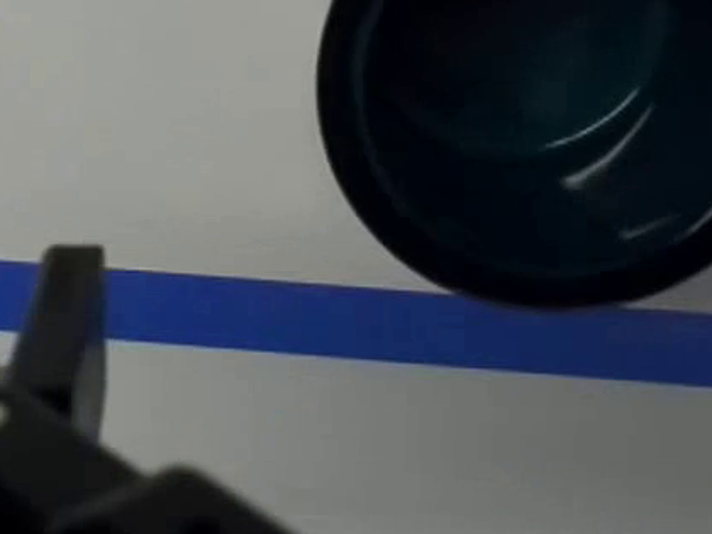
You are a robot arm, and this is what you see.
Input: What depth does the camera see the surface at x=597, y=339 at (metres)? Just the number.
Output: 0.386
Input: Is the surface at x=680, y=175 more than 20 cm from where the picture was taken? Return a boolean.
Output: true
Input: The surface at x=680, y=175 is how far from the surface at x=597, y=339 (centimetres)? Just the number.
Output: 9.9
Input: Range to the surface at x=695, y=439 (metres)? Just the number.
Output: 0.399
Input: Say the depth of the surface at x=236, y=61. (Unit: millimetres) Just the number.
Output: 351
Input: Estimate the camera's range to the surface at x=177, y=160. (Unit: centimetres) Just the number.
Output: 36.2
